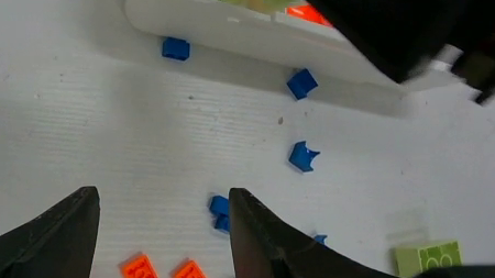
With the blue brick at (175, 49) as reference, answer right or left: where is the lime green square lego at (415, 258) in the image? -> right
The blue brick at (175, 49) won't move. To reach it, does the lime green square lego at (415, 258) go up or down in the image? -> up
